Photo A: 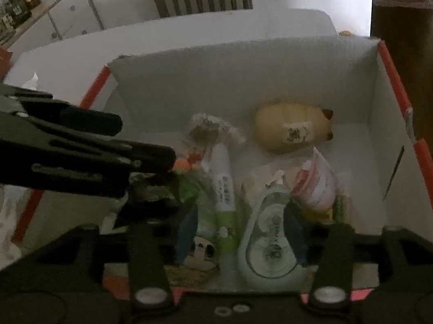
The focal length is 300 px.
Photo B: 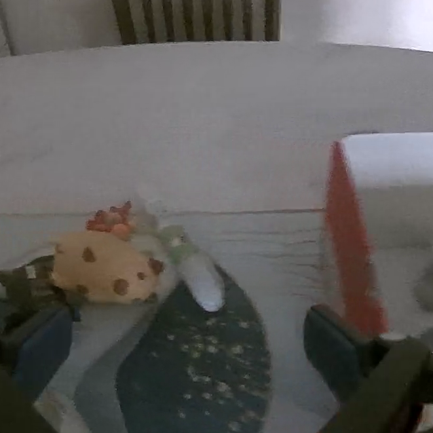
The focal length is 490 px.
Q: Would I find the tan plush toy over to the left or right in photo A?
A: right
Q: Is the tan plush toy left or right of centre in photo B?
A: left
